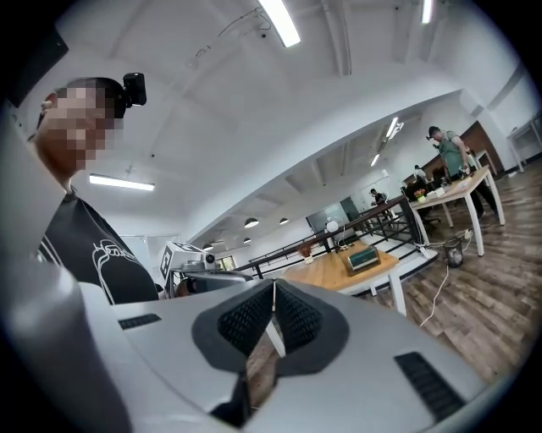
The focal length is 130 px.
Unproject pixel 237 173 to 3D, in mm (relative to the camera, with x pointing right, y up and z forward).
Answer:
(-771, 927, 2644)

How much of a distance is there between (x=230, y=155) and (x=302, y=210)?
6769mm

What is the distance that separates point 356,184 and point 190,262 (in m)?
8.874

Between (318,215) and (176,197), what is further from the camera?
(318,215)

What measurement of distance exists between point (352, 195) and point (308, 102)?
7.149m

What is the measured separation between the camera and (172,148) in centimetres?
225.4

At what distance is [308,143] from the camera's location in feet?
6.471

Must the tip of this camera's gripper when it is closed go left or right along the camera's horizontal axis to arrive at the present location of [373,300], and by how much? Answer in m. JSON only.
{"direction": "right", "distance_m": 1.271}

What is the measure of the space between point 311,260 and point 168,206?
406.9 centimetres

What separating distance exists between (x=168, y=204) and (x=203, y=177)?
4.612 feet

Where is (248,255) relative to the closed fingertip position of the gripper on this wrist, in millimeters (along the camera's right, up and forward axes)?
(-1890, -3031, 9465)

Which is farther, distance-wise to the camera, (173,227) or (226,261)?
(226,261)

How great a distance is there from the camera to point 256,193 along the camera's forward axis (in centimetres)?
245.8

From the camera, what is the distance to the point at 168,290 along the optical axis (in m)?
0.165

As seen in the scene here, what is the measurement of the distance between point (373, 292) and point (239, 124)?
394.2cm

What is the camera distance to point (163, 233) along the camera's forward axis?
284.2 cm

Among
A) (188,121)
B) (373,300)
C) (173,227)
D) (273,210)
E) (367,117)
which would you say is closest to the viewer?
(373,300)

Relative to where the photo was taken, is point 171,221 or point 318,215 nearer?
point 171,221

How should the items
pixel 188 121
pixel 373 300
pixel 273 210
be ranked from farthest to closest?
pixel 273 210, pixel 188 121, pixel 373 300

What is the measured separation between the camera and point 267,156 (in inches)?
91.88

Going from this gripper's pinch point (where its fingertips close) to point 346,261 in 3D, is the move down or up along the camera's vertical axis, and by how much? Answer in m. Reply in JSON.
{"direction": "down", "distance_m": 0.243}

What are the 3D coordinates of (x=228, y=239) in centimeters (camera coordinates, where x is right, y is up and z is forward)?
(-252.0, -132.8, 689.9)

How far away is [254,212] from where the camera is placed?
724.4cm

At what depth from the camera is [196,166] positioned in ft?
9.776

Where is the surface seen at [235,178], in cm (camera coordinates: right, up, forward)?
(-83.1, 82.1, 267.0)

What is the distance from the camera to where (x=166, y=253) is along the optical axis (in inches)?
7.76

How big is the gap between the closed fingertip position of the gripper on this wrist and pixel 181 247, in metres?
0.204
